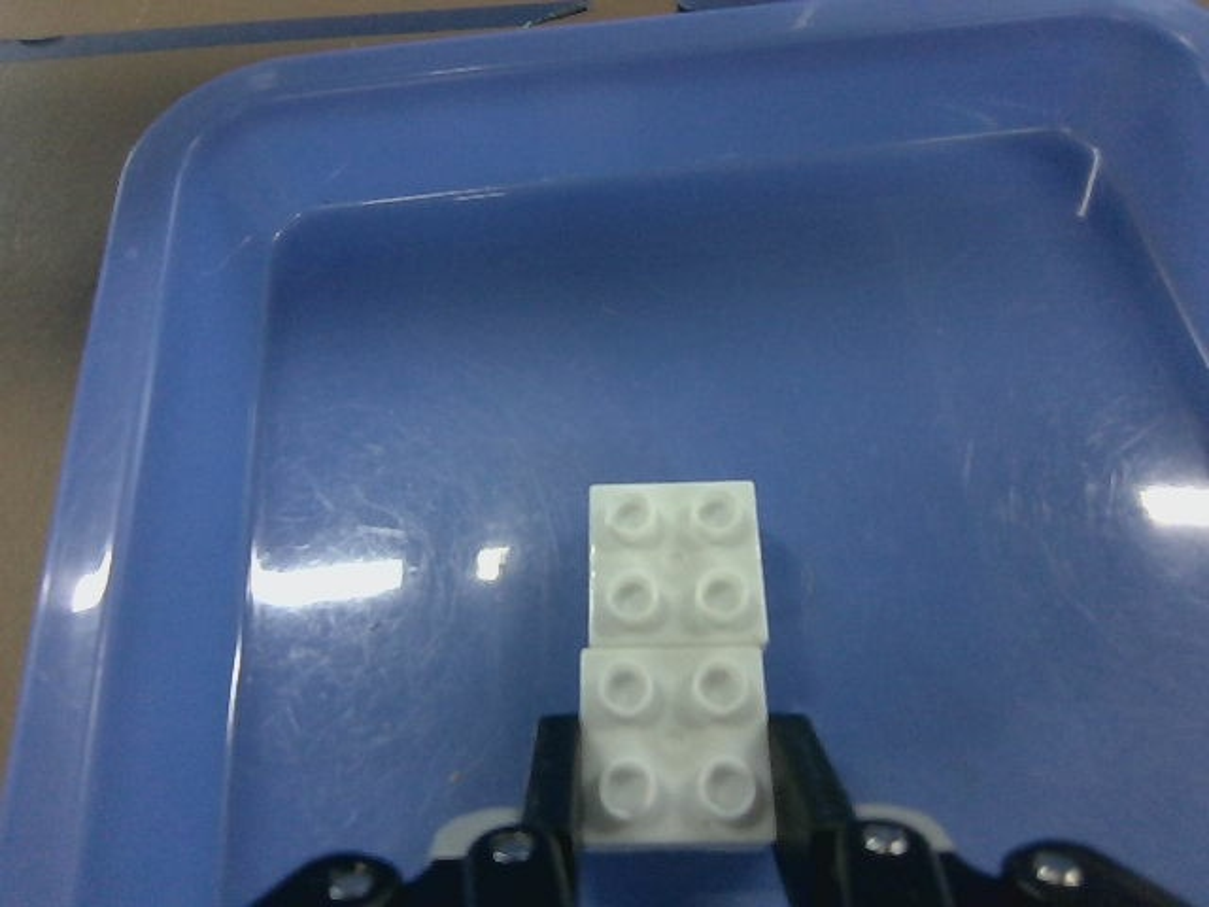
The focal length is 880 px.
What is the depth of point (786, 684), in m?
0.172
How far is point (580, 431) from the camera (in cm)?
20.0
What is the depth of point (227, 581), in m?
0.185
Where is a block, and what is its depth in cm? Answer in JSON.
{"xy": [677, 571], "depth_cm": 16.1}
